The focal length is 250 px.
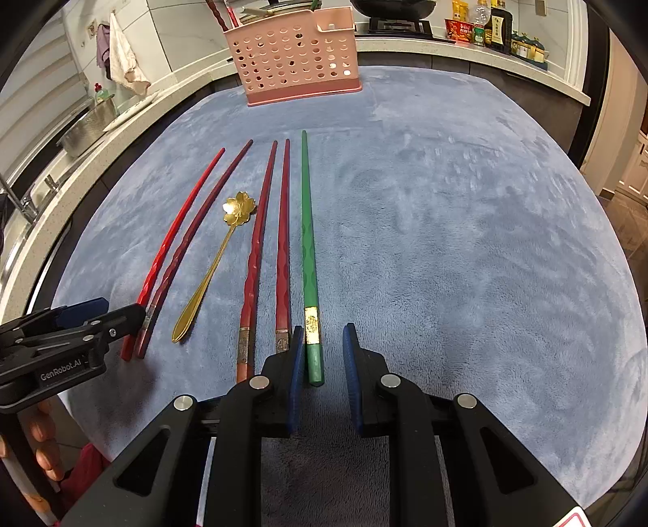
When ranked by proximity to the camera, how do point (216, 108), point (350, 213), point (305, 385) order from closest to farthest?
1. point (305, 385)
2. point (350, 213)
3. point (216, 108)

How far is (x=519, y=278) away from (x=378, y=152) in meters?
0.153

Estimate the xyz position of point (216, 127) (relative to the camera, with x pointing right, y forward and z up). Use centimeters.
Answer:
(-16.4, 30.3, 21.5)

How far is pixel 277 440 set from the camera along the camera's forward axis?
0.320 feet

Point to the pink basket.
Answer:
(295, 56)

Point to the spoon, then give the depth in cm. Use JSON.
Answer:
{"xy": [227, 243], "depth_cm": 16.9}

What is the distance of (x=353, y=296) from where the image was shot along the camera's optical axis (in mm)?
133

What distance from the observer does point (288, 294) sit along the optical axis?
0.139 metres

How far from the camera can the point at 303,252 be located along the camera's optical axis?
152mm

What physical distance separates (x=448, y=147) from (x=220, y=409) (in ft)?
0.829

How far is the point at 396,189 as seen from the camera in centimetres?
17.1

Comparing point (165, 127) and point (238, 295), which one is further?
point (165, 127)

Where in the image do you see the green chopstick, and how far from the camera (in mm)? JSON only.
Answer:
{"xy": [307, 251], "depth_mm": 152}

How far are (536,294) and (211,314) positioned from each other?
198 mm

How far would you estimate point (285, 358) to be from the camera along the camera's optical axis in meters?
0.093

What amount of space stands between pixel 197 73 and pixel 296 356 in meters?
0.947

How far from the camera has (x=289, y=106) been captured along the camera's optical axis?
0.970ft

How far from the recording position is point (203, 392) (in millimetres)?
115

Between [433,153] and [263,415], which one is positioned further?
[433,153]

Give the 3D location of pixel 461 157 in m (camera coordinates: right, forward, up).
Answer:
(0.121, 0.184, 0.103)
